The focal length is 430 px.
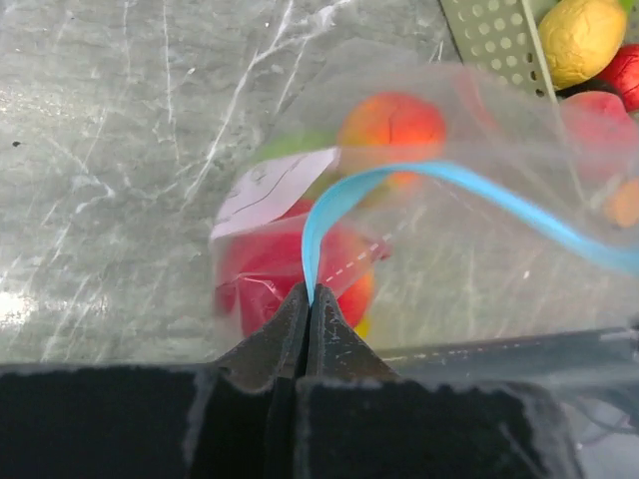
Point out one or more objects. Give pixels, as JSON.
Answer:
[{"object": "zipper strip", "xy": [492, 195]}]

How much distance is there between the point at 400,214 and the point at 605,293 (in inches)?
14.56

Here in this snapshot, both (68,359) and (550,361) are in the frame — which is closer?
(68,359)

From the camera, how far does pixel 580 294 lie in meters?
0.527

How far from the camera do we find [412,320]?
403 millimetres

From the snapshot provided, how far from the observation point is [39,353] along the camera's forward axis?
267 mm

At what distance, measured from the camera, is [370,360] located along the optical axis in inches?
3.25

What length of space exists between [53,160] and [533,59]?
0.334 metres

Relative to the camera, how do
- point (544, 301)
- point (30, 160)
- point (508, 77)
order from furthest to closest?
point (544, 301) → point (508, 77) → point (30, 160)

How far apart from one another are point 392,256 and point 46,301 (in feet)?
0.849

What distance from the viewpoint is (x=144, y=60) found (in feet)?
0.873

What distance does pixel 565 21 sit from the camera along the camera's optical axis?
14.17 inches

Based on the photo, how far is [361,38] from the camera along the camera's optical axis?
331 mm

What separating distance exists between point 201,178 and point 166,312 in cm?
9.5

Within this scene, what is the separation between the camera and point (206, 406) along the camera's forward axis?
3.5 cm

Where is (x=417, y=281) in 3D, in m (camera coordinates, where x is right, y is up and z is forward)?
(0.092, -0.040, 0.398)

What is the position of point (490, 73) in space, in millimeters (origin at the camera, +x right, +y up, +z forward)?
(144, 140, 357)

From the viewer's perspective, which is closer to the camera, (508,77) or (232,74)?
(232,74)
